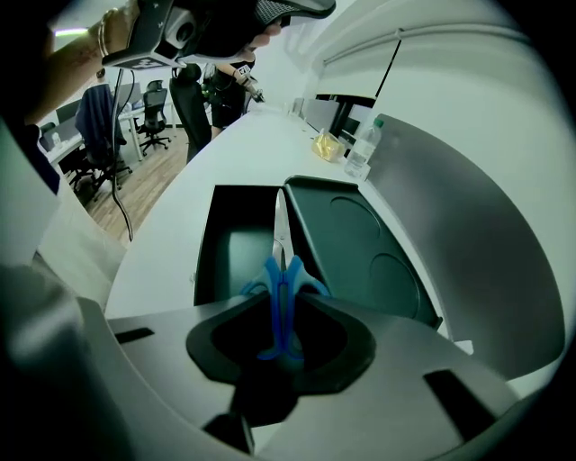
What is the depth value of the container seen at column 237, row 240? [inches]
7.5
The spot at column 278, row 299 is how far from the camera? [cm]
9.6
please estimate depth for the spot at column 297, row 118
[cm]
130.4
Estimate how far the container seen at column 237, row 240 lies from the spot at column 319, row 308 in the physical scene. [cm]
15.3
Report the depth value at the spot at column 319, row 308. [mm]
71
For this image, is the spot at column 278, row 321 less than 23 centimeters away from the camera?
Yes
